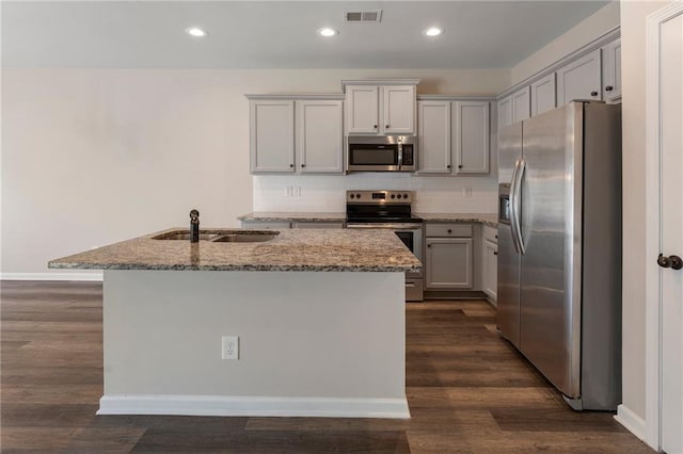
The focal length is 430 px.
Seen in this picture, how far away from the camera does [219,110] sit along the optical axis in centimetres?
519

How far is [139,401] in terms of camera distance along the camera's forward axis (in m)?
2.28

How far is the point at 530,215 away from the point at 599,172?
1.68 ft

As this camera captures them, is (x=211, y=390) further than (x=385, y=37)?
No

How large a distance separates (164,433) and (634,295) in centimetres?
239

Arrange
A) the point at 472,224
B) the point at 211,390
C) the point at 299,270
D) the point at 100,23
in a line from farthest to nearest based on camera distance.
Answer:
1. the point at 472,224
2. the point at 100,23
3. the point at 211,390
4. the point at 299,270

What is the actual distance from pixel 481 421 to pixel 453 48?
11.6 ft

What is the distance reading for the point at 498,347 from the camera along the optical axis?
10.6ft

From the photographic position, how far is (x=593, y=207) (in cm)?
230

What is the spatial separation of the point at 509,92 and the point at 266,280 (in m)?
3.44

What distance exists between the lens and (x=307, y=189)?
5.15m

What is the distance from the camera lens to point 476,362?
116 inches

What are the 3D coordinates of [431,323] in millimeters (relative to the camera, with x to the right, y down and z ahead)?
(794, 850, 3811)

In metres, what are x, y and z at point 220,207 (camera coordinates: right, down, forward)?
(-1.47, -0.24, 5.24)

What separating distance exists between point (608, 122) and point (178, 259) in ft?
7.50

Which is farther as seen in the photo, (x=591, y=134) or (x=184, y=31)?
(x=184, y=31)

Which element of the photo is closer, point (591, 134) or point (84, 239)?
point (591, 134)

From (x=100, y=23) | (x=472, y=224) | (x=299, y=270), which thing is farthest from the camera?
(x=472, y=224)

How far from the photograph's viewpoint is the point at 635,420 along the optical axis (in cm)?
210

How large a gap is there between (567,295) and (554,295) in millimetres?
131

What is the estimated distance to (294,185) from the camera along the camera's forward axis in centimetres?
514

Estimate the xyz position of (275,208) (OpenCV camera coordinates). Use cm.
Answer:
(-78, -22, 517)

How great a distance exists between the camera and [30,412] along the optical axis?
228cm
